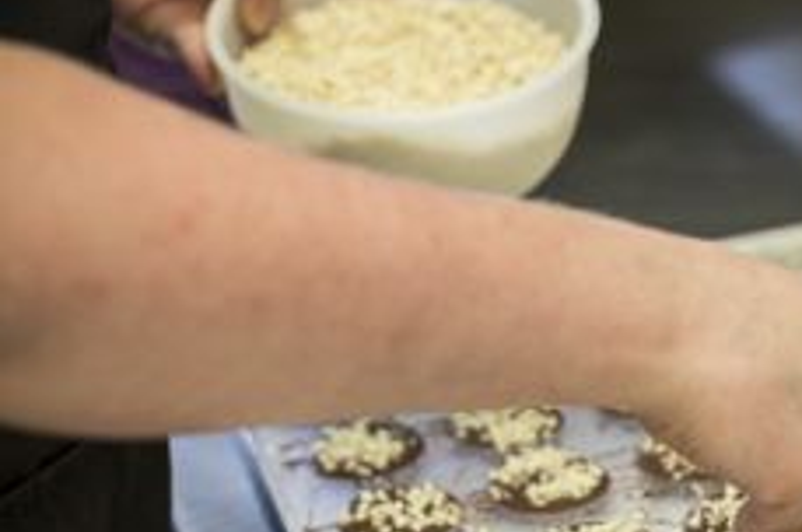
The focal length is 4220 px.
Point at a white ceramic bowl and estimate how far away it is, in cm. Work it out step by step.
Pixel: (429, 134)
Edges: (211, 47), (586, 61)
Size in the image = √((586 - 211)² + (61 - 47)²) = 375 px
Physical size ≈ 12.1 cm
Depth = focal length · physical size / size in the image = 4220 · 12.1 / 375 = 136.2 cm
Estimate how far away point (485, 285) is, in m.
1.090
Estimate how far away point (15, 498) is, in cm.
120.9
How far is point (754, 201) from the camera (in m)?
1.551
